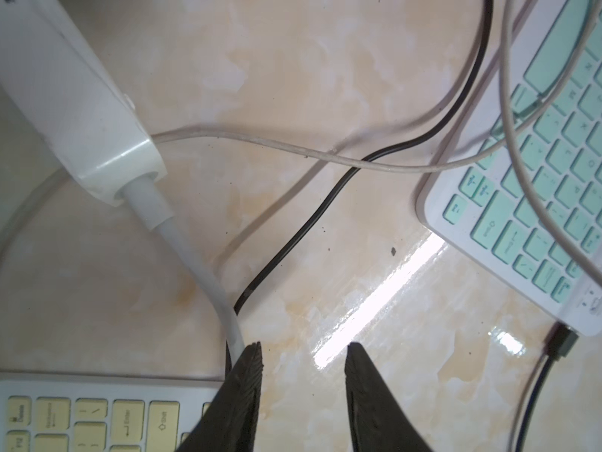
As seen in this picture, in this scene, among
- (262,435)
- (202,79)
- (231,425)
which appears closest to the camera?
(231,425)

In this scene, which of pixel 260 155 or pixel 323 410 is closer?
pixel 260 155

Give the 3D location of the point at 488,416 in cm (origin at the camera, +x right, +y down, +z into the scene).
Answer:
(12.1, 11.5, 16.7)

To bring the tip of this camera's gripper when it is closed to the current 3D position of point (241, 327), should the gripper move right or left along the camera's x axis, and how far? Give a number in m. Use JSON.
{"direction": "left", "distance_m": 0.032}

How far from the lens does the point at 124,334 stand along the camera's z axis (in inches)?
5.04

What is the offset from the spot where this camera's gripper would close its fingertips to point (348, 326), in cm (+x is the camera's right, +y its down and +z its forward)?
(2.7, 0.6, 4.9)

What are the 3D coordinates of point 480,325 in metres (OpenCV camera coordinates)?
(0.111, 0.057, 0.158)

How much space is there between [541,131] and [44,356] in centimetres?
28.7

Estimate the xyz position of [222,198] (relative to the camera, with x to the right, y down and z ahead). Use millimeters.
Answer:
(-40, -13, 127)

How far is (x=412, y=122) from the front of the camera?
137 mm

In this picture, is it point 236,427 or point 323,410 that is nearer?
point 236,427

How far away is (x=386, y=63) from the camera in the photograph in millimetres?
131

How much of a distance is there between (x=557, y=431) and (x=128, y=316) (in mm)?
279

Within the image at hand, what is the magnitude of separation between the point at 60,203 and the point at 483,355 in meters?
0.247

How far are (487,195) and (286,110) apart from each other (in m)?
0.122

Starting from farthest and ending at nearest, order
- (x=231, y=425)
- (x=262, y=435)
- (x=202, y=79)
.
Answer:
(x=262, y=435), (x=202, y=79), (x=231, y=425)

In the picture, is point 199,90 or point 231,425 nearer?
point 231,425

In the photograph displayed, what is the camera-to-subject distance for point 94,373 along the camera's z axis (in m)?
0.128

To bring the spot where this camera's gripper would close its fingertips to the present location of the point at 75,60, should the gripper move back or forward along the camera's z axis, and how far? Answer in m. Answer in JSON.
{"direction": "back", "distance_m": 0.018}

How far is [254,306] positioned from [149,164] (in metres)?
0.081

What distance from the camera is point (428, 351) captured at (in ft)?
0.509

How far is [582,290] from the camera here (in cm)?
16.2

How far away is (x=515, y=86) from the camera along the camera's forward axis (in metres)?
0.140

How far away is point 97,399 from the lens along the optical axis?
12.8 cm

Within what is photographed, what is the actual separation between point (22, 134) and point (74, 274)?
0.206 ft

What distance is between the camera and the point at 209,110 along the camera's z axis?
0.397ft

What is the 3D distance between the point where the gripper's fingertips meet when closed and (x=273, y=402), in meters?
0.067
